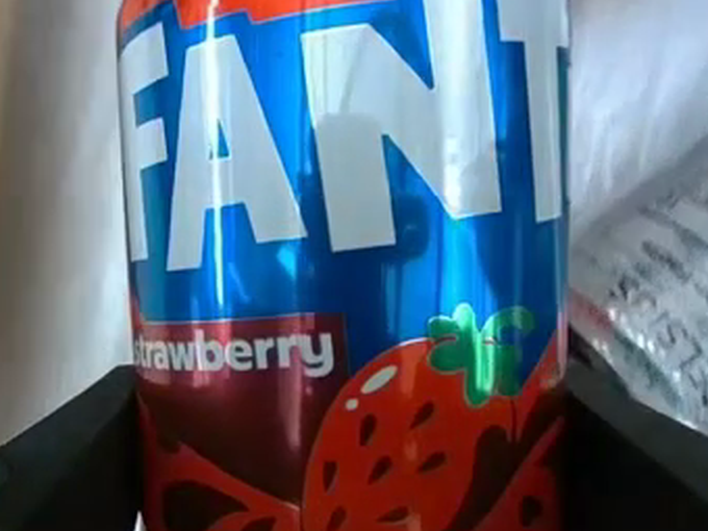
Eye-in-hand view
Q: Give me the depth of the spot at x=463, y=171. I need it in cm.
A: It's about 7.9 centimetres away.
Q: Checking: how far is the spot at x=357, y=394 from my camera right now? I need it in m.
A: That's 0.077 metres.
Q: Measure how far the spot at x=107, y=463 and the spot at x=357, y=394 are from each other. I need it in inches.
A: I'd say 1.2 inches.
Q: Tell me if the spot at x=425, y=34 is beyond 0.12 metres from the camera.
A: No.
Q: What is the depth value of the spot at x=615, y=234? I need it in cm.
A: 15.3 centimetres from the camera.
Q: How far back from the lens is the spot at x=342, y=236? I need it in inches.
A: It's about 3.0 inches away.
